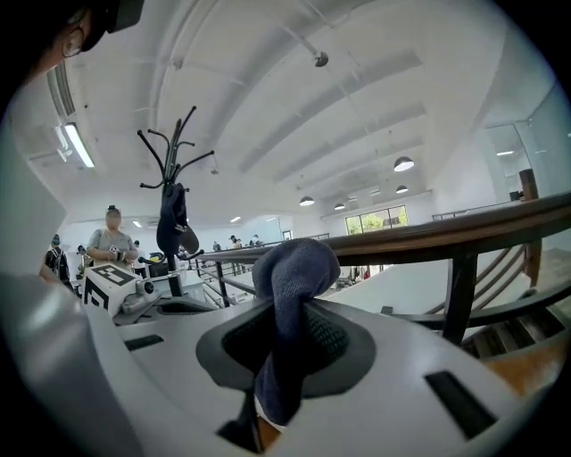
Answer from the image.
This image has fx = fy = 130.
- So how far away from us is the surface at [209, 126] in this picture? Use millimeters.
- I'd say 2769mm.
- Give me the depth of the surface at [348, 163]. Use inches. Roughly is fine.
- About 221in from the camera.
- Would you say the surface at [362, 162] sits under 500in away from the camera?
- yes
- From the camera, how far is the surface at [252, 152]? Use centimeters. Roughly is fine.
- About 442cm.
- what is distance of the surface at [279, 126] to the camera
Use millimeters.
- I'd say 3472mm.
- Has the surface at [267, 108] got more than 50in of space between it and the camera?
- yes
